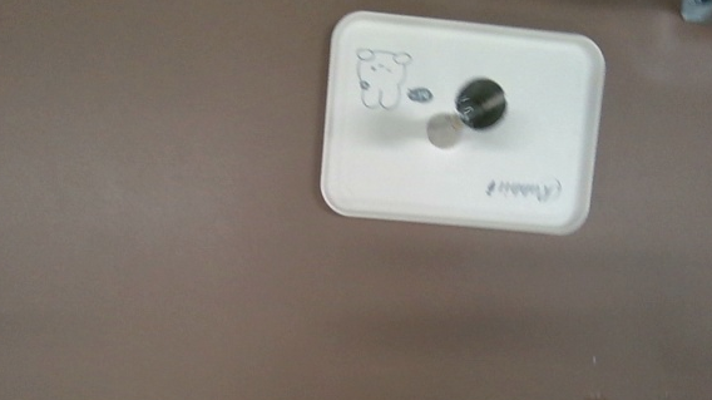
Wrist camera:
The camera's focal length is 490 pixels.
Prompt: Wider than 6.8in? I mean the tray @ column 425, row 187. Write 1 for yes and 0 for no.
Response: 1

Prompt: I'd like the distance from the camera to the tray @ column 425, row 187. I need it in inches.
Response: 21.6in.

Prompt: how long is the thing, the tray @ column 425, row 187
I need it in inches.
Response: 12.3in.

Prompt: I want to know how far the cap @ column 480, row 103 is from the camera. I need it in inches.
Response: 16.9in.

